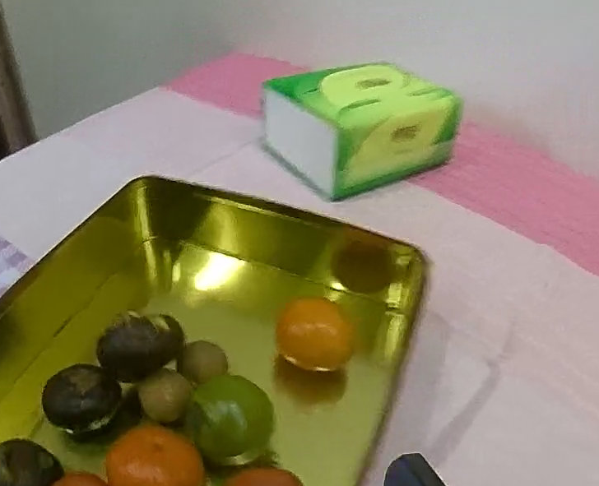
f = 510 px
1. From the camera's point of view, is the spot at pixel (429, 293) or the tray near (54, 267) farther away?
spot at pixel (429, 293)
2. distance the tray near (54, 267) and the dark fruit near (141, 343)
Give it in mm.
70
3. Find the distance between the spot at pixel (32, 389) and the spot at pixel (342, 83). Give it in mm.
303
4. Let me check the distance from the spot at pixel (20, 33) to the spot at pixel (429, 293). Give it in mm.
1017
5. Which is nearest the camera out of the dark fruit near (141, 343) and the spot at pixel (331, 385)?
dark fruit near (141, 343)
